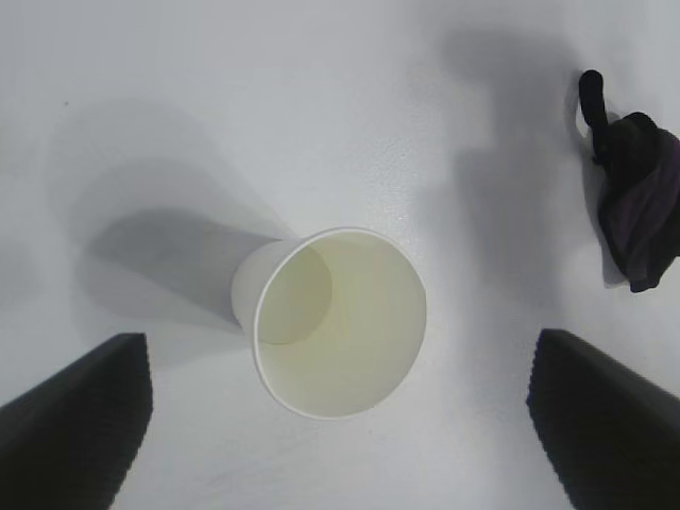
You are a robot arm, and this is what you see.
What's the depth to the surface at (60,328)? Answer in cm. Number only. Answer: 22.3
What's the depth to the surface at (470,301)? Answer in cm. Number only. Answer: 31.4
What's the depth to the surface at (11,196)? Answer in cm. Number only. Answer: 21.4
